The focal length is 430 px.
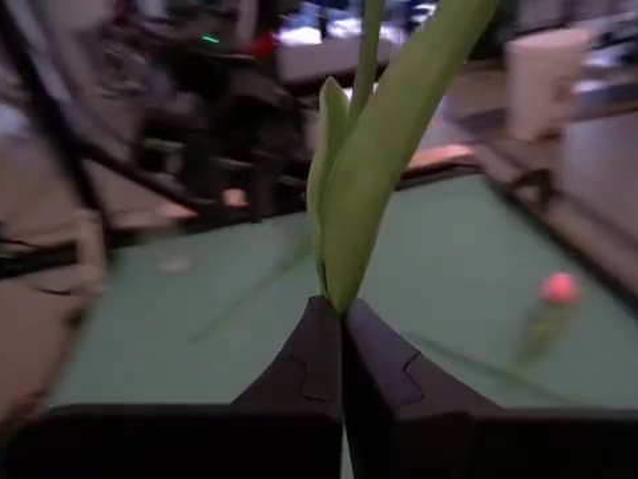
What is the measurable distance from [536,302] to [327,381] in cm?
57.0

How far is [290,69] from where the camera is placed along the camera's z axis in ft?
4.231

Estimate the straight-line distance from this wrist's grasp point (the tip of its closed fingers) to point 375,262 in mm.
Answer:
568

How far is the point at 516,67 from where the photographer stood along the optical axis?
9.220 ft

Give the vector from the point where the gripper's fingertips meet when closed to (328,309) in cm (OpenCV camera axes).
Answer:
(-0.3, -0.3, -1.1)

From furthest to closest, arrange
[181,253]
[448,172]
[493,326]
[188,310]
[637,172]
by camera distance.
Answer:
[637,172]
[448,172]
[181,253]
[188,310]
[493,326]

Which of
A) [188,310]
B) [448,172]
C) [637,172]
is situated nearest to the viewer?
[188,310]

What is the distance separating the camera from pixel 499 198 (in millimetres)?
771

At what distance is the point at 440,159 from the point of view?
0.921 metres

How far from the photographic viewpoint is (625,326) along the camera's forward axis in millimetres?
512

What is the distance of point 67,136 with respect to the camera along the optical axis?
685 mm

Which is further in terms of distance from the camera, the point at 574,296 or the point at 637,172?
the point at 637,172

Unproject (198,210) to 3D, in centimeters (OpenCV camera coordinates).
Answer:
(-23.0, -5.4, 81.3)

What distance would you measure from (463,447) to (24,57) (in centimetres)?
78.7

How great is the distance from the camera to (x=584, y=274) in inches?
23.22

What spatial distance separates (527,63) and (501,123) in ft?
1.908

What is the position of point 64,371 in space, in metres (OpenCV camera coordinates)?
(-0.345, 0.179, 0.564)

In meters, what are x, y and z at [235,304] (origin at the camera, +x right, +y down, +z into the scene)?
(-0.124, 0.095, 0.634)

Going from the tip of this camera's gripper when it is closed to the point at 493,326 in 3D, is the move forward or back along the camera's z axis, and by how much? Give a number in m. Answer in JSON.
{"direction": "forward", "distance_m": 0.428}

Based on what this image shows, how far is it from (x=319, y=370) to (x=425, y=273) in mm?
588

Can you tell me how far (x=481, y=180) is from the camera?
829 mm

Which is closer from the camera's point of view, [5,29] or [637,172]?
[5,29]

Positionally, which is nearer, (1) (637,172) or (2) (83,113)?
(2) (83,113)

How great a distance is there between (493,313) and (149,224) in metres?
0.540

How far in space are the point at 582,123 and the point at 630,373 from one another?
3120 millimetres

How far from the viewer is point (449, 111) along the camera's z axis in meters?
3.625

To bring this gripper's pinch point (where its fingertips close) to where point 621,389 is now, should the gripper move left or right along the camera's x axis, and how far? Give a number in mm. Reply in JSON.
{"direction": "right", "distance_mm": 301}
